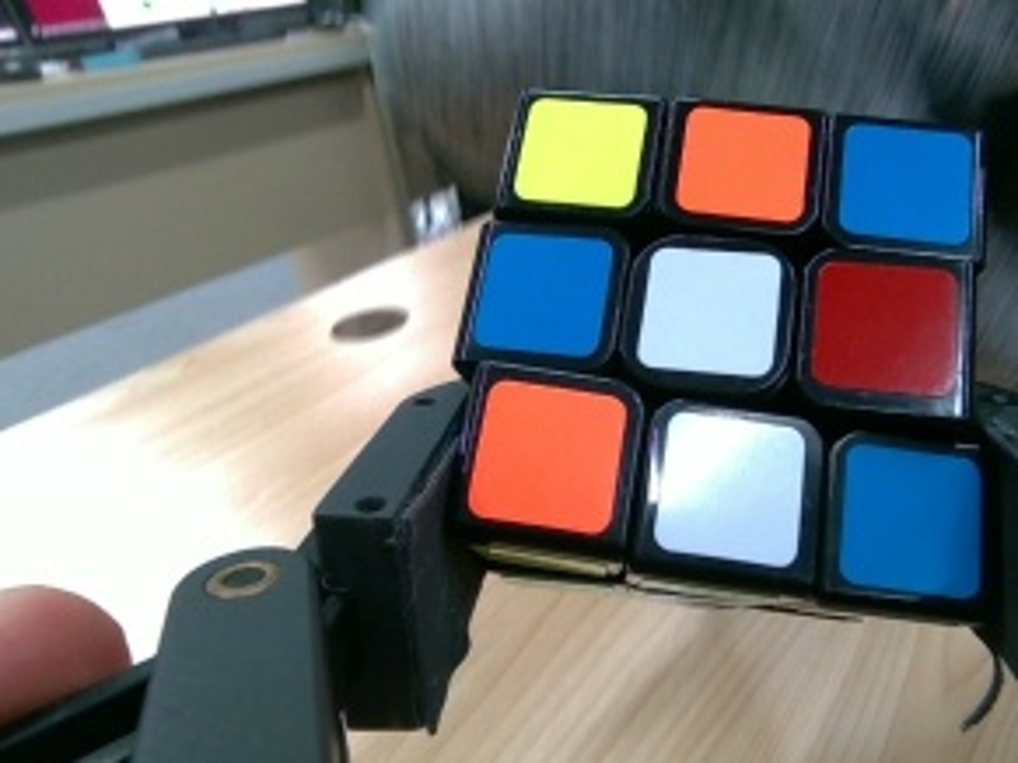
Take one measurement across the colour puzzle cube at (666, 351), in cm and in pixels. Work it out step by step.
Physical span ≈ 6.2 cm
Edge pixels: (460, 338), (970, 371)
Apparent span = √((970 - 460)² + (371 - 338)²) = 511 px
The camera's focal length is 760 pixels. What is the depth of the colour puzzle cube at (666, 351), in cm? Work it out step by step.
Distance from the camera = focal length · physical span / apparent span = 760 · 6.2 / 511 = 9.2 cm
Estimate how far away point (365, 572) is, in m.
0.074
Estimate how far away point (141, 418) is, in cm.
40.6
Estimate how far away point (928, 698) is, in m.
0.220
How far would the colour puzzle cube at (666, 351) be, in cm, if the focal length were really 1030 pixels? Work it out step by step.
Distance from the camera = focal length · physical span / apparent span = 1030 · 6.2 / 511 = 12.5 cm
